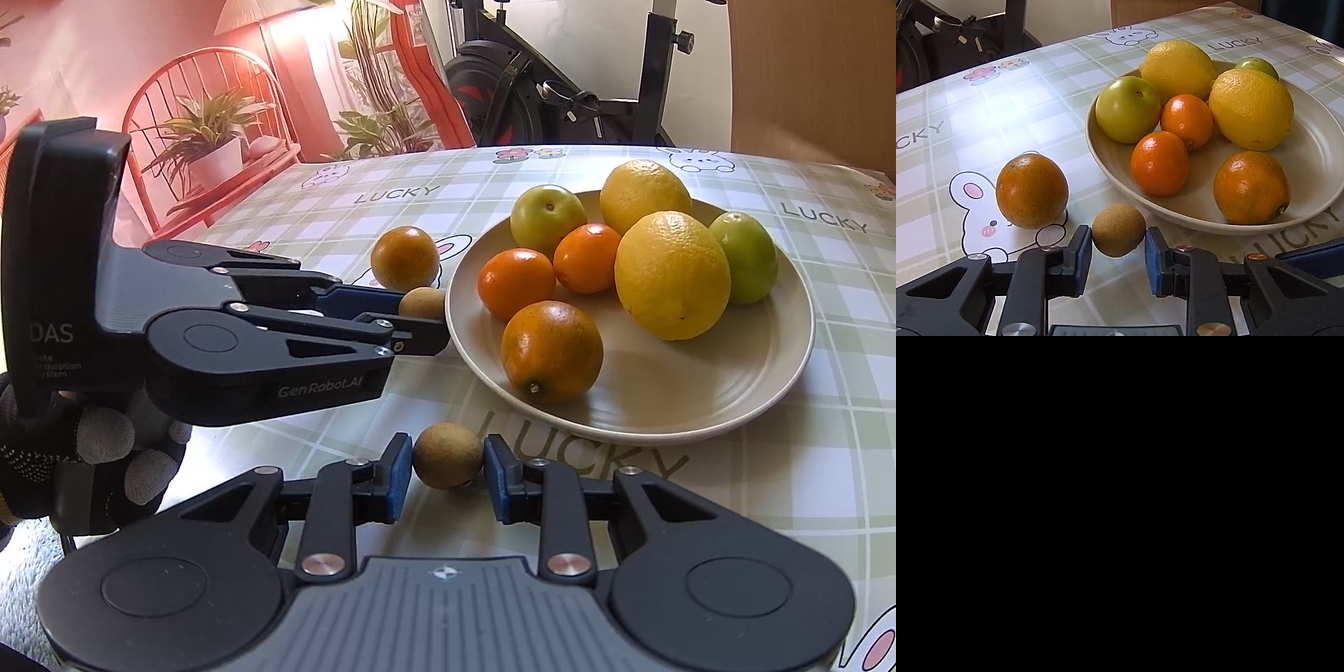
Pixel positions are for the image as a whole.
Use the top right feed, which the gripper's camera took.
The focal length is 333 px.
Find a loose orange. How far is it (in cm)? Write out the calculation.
Position in the image: (1032, 196)
Edge pixels: (1032, 152), (1032, 228)
Size in the image = 228 - 152 = 76 px
Actual size ≈ 4.2 cm
Distance from the camera = focal length × actual size / size in the image = 333 × 4.2 / 76 = 18.4 cm
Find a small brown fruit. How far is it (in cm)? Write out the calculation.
Position in the image: (1119, 231)
Edge pixels: (1104, 209), (1132, 251)
Size in the image = √((1132 - 1104)² + (251 - 209)²) = 50 px
Actual size ≈ 2.3 cm
Distance from the camera = focal length × actual size / size in the image = 333 × 2.3 / 50 = 15.3 cm
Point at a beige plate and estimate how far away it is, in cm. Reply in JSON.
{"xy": [1340, 167], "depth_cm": 18.6}
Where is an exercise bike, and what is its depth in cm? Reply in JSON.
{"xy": [946, 25], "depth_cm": 69.6}
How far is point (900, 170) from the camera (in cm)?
23.5
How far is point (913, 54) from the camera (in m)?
0.902
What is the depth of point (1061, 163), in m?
0.236
